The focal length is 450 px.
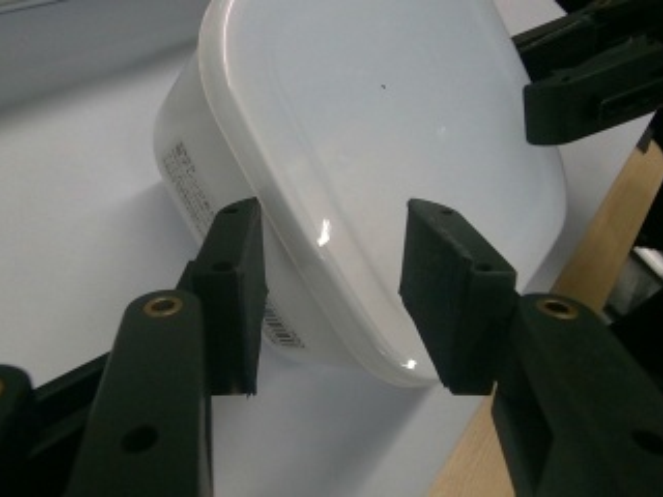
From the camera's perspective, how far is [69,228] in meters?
0.14

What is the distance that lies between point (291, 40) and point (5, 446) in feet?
0.34

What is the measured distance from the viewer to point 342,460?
0.506 ft

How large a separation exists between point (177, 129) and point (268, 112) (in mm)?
26

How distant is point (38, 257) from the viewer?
0.14 meters

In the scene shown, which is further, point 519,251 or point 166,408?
point 519,251

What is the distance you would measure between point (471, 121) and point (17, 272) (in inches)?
6.12

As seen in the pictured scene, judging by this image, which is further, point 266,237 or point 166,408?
point 266,237

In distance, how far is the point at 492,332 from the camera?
0.259ft

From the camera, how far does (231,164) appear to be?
104mm

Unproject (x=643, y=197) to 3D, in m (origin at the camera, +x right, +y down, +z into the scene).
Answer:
(0.242, -0.039, 0.362)

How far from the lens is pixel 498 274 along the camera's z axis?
7.5cm

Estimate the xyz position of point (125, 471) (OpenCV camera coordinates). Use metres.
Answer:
(-0.021, 0.022, 0.044)

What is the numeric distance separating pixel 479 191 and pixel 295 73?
7.4 centimetres

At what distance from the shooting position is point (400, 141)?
13.2cm

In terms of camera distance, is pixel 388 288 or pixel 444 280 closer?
pixel 444 280

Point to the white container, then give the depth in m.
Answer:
(363, 123), 0.131 m

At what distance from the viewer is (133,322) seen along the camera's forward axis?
0.220 feet
